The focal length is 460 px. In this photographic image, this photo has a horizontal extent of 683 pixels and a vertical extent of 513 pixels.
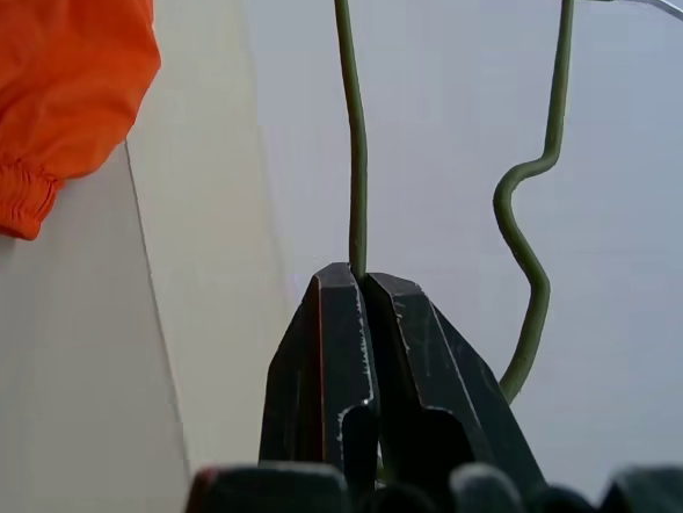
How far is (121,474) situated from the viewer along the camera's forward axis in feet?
0.889

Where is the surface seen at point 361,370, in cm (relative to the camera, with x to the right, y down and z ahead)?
(0.3, 1.5, 6.2)

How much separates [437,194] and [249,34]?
0.300m

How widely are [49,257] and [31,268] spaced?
0.52 inches

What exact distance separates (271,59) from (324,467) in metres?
0.570

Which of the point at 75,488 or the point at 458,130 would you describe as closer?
the point at 75,488

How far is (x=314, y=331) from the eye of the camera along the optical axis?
6.9 cm

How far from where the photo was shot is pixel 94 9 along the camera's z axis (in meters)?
0.220

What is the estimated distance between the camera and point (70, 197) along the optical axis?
0.864 ft

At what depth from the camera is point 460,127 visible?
570 mm

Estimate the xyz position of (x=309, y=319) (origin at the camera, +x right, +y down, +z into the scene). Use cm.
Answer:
(-0.5, 1.0, 7.2)

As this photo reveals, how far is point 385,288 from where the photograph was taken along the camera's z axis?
7.9cm

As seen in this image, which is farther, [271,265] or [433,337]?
[271,265]

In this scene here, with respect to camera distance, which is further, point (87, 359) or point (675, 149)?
point (675, 149)

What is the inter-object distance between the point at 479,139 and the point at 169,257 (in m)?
0.402

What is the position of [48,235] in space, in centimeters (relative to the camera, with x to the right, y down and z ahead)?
(-16.2, -1.2, 24.5)

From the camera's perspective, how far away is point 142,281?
0.320 metres

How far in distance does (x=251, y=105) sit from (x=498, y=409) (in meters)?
0.530

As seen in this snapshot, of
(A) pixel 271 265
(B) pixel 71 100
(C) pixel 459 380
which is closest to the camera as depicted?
(C) pixel 459 380

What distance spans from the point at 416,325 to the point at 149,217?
0.997 ft

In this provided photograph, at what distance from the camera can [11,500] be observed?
0.674 feet

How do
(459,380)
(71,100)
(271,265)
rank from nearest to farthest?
1. (459,380)
2. (71,100)
3. (271,265)

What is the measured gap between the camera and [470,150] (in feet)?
1.866
